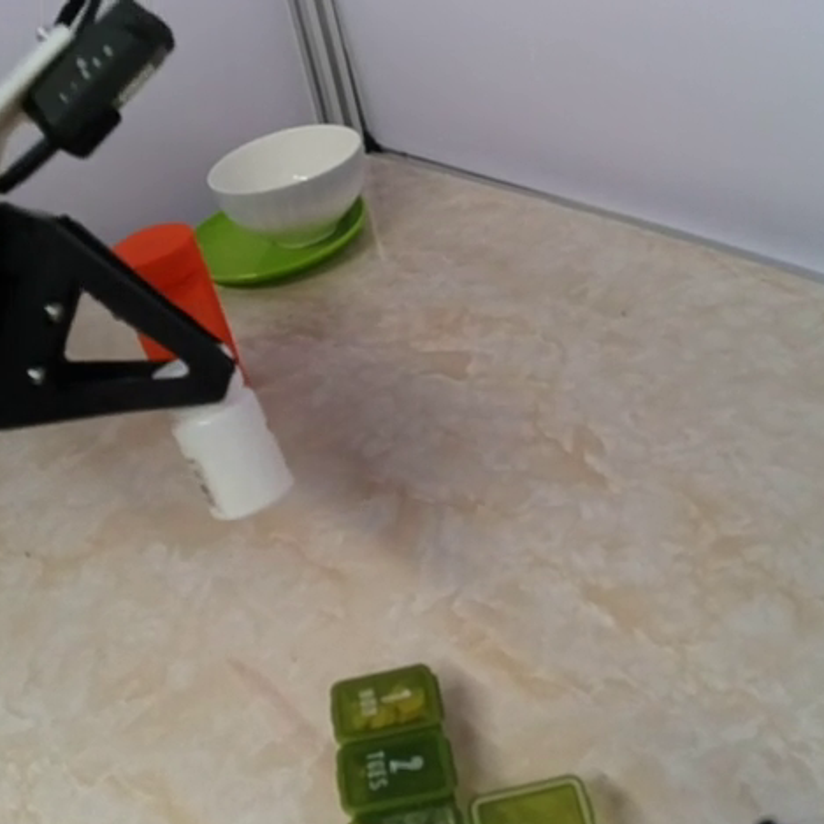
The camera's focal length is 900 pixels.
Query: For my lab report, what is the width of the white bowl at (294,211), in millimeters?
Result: 108
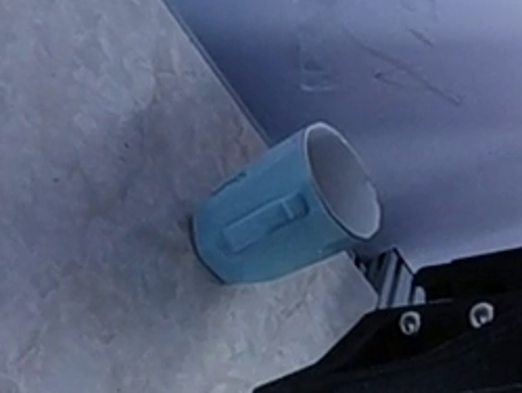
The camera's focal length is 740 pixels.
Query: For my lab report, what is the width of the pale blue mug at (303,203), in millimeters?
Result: 75
